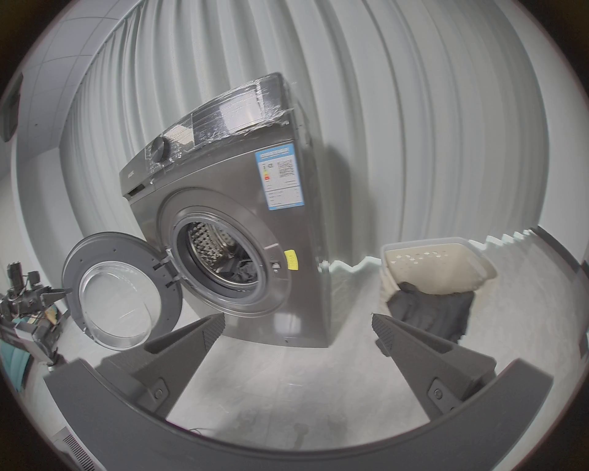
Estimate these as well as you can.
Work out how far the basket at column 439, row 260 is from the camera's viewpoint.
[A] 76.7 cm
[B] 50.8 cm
[B]

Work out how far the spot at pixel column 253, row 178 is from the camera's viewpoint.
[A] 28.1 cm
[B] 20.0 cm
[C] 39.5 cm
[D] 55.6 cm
[A]

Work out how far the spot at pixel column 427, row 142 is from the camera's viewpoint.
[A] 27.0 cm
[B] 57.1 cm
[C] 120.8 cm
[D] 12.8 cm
[B]

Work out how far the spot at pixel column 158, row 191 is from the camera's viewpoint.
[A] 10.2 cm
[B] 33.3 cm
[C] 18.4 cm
[B]

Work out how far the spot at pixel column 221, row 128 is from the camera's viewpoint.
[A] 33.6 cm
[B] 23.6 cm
[B]

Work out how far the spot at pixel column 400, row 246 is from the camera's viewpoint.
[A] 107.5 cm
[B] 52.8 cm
[B]

